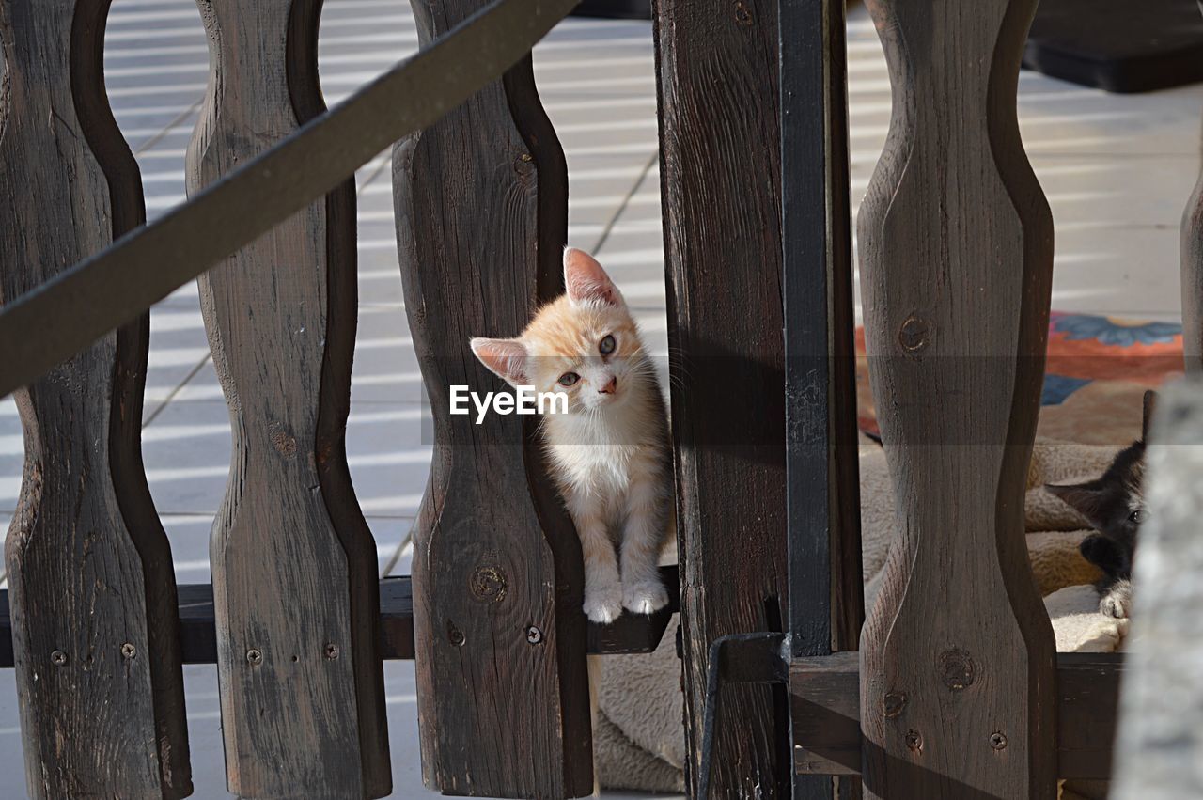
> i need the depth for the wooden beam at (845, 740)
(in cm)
124.2 cm.
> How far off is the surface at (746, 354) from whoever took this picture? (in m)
Close to 1.247 m.
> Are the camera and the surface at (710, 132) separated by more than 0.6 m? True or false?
True
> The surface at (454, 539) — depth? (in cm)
Around 130.8 cm.
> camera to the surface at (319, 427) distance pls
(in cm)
I'd estimate 128.8 cm.
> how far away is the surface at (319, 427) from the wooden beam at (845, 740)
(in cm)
Roughly 37.4 cm.
